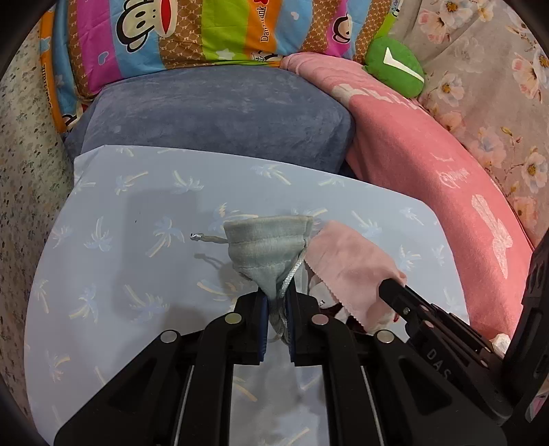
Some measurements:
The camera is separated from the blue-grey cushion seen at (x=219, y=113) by 37.9 cm.
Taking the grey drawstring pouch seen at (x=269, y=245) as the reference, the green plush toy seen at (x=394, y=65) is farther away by 59.5 cm.
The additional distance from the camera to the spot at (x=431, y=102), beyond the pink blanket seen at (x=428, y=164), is 35.6 cm.
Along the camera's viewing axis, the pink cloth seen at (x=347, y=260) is 18.7 cm out.
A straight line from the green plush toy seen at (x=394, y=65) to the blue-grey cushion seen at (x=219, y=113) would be 93.1 cm long.
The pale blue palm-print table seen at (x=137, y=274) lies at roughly 17.6 cm from the camera.
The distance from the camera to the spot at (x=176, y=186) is 24.7 cm.
